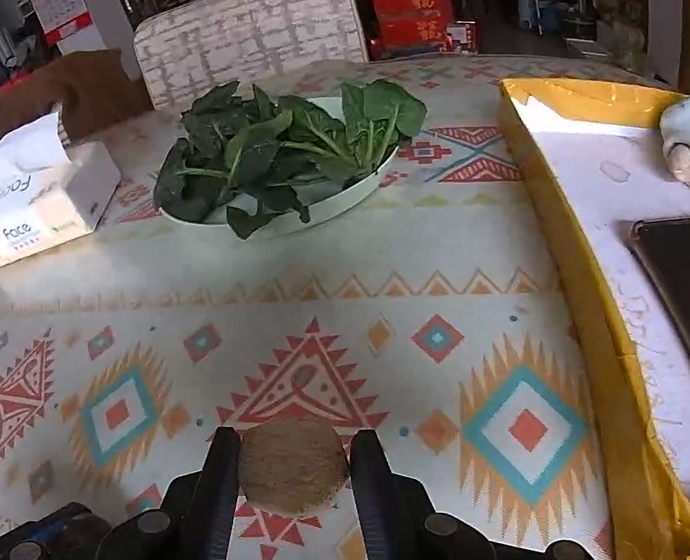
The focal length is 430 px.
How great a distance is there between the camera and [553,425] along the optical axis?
144 mm

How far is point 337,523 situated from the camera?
0.133 meters

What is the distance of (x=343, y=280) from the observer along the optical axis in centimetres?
21.8

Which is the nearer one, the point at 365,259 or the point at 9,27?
the point at 365,259

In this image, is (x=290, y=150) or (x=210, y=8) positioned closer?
(x=290, y=150)

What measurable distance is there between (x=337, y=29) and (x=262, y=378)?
2.225ft

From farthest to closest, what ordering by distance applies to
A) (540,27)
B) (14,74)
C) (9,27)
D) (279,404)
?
(9,27), (540,27), (14,74), (279,404)

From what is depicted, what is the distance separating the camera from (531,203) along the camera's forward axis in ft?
0.781

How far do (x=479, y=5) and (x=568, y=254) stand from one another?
340.0cm

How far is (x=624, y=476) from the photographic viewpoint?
0.107 m

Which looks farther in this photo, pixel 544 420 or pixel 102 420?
pixel 102 420

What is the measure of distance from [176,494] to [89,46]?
2.737 meters

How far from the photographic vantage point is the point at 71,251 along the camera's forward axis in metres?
0.301

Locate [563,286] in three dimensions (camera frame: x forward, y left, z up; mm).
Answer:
(190, -106, -1)

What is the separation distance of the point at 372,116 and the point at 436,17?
6.296 ft

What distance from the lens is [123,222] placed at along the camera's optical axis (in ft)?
1.025

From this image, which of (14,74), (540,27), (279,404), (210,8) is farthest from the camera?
(540,27)

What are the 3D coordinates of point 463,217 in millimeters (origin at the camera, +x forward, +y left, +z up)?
(238, -67, 36)

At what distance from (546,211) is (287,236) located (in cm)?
14.6

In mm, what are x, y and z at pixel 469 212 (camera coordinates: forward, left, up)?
(240, -72, 40)

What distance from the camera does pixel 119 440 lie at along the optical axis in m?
0.170

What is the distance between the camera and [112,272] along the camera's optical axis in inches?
10.44

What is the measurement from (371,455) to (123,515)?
120 mm
